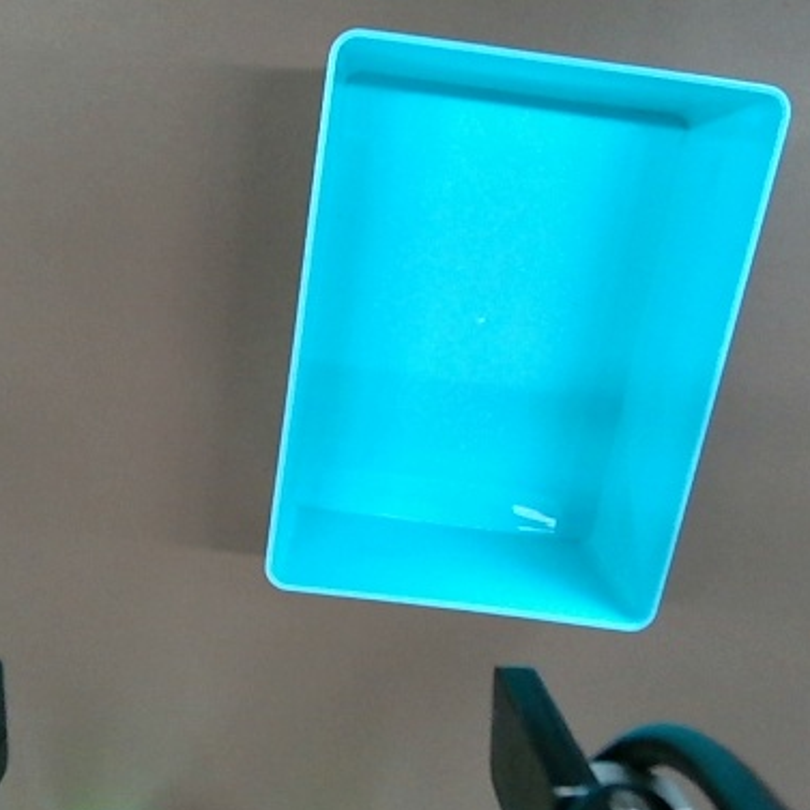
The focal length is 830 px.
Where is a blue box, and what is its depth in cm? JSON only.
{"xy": [531, 321], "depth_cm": 56.2}
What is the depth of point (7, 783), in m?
0.68
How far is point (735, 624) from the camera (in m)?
0.62
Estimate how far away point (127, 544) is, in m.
0.61
